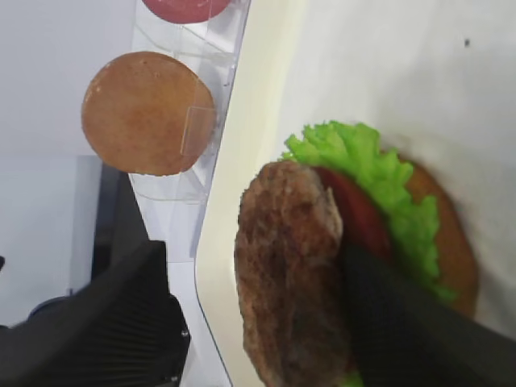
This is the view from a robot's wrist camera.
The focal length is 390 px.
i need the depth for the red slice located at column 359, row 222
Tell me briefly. 12.5 cm or so.
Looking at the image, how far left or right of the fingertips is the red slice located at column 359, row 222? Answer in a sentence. It's 3.2 cm to the right.
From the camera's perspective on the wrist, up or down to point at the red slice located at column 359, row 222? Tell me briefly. Needs to go up.
